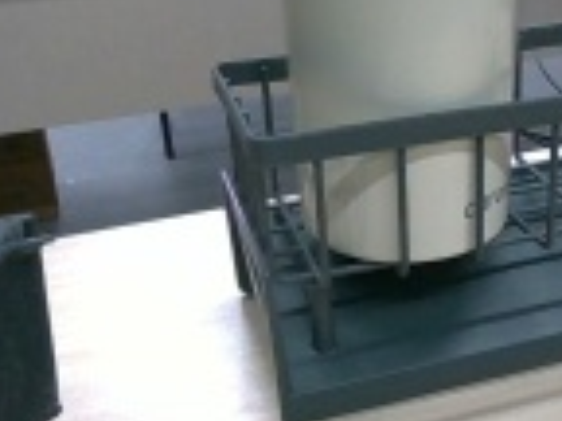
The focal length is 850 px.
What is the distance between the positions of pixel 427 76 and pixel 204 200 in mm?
1803

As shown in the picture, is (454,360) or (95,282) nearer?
(454,360)

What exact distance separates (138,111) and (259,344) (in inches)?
51.36

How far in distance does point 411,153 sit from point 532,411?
0.098 metres

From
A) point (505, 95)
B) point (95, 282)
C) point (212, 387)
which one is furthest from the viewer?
point (95, 282)

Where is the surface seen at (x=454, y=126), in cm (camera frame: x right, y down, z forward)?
(5.4, -2.6, 25.7)

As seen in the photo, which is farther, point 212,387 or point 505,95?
point 212,387

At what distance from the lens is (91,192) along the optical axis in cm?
213.7

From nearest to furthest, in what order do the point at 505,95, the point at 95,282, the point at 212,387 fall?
the point at 505,95 → the point at 212,387 → the point at 95,282

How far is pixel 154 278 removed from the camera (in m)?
0.392

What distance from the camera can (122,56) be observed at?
1542 millimetres

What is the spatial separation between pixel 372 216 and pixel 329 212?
0.048 ft

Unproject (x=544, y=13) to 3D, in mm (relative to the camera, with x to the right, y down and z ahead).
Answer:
(543, -405, 1680)

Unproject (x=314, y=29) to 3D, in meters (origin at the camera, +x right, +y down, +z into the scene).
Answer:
(0.011, -0.057, 0.263)

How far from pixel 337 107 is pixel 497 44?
2.19 inches

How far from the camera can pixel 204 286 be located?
1.256ft

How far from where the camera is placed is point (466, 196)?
276 millimetres

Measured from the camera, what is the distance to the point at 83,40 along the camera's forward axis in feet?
4.975

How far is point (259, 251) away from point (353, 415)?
6.6cm

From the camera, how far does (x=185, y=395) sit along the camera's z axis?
1.028 feet

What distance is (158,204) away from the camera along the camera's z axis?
204.2 cm

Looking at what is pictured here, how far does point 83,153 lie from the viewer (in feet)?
7.793
